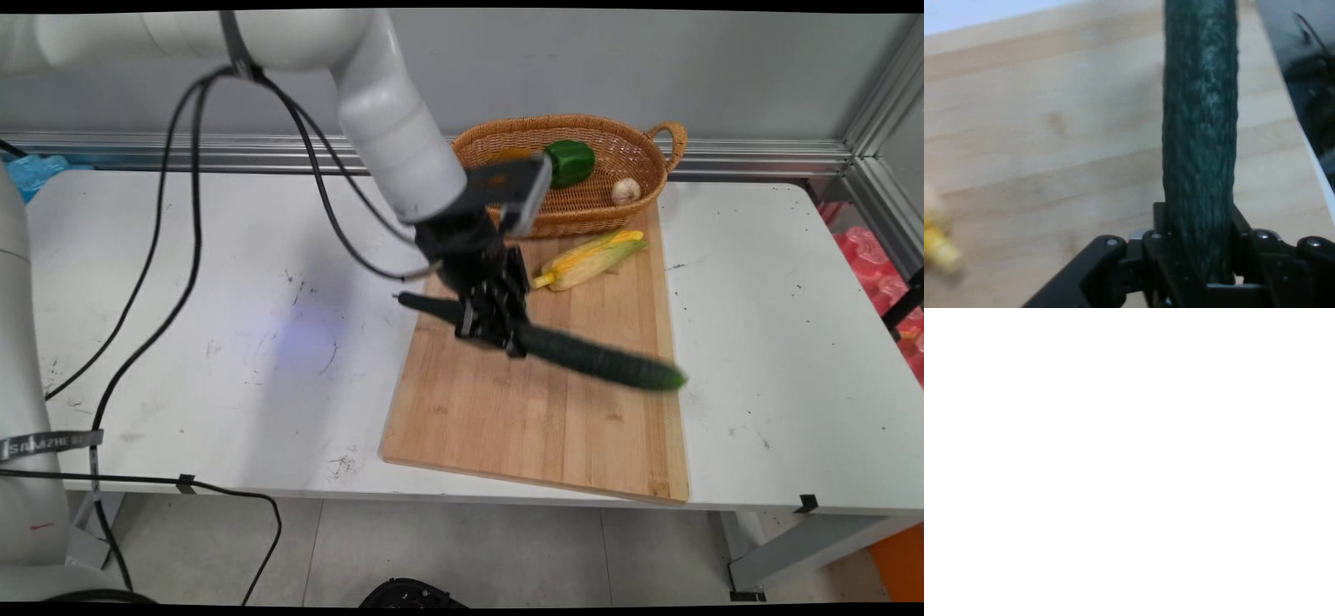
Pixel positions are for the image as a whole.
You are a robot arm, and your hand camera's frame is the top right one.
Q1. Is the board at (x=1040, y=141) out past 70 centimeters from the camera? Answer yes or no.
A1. no

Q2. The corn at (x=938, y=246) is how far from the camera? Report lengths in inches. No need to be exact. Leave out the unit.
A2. 10

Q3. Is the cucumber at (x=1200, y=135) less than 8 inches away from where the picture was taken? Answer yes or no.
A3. yes

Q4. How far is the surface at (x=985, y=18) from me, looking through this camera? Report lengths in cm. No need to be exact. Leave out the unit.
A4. 34

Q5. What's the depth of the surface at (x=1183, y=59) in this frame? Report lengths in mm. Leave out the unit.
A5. 146

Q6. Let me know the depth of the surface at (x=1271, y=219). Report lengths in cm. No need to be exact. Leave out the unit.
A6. 29

